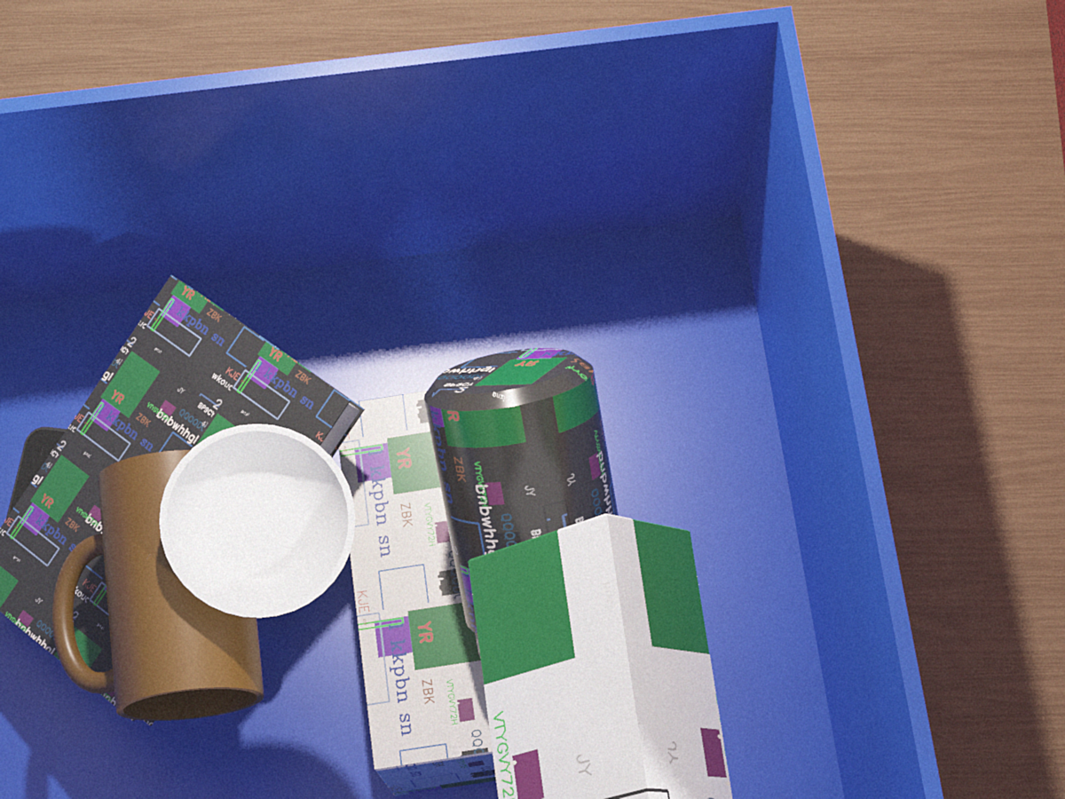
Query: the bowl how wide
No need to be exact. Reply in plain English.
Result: About 9 cm across.
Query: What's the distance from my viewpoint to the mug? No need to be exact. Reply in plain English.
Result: Looks like 112 cm.
